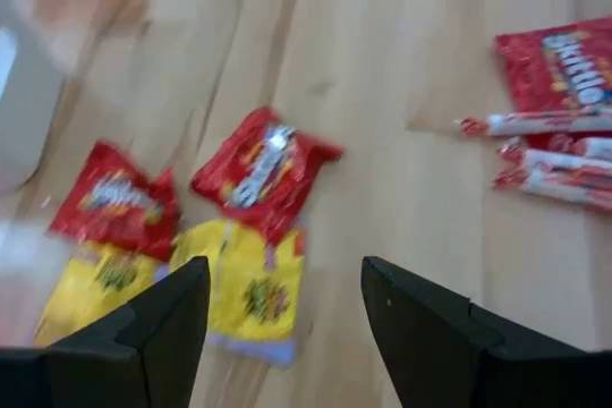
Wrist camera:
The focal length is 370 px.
Operator: To get my fingers lined up with the yellow packet at column 248, row 294, which way and how far do I move sideways? (Unit: inches)
Robot: 0.5 in to the left
Operator: How far should I advance the hand so its fingertips are level with the yellow packet at column 248, row 294? (Unit: inches)
Robot: ~3.0 in
